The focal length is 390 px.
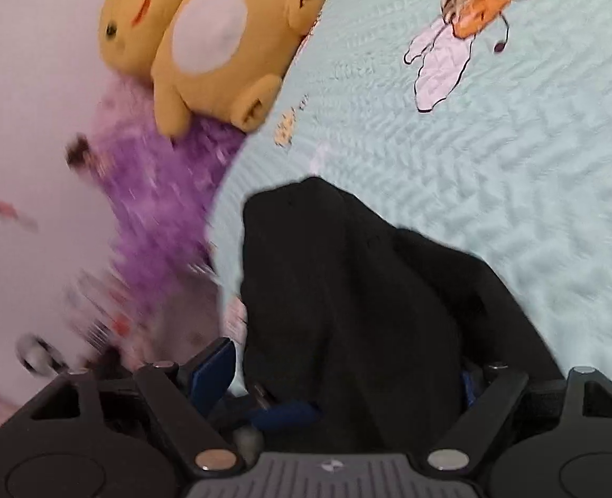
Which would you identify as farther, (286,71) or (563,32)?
(286,71)

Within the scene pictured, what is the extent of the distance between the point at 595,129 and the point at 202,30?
930mm

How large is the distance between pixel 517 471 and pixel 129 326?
4.875 feet

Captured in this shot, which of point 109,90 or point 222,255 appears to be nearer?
point 222,255

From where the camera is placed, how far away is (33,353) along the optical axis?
1.43m

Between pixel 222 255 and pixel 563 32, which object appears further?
pixel 222 255

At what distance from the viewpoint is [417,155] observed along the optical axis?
0.23m

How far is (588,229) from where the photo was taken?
0.10 m

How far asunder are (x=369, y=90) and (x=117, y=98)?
1.07 meters

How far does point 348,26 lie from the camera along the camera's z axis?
0.48 m

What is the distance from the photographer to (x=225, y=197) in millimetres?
936

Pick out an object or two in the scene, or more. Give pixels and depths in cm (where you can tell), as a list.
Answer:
- purple fluffy cushion (158, 181): 105.3 cm
- yellow plush toy (206, 38): 82.8 cm
- garment (360, 287)

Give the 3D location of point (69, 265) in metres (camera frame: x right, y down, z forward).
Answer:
(-0.946, 0.062, 1.376)

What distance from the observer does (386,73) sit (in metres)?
0.31

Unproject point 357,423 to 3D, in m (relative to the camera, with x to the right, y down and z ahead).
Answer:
(0.024, 0.083, 0.175)

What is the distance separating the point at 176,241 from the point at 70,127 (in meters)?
0.69

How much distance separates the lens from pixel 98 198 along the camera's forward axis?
1.31 meters

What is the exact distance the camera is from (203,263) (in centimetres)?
105.4
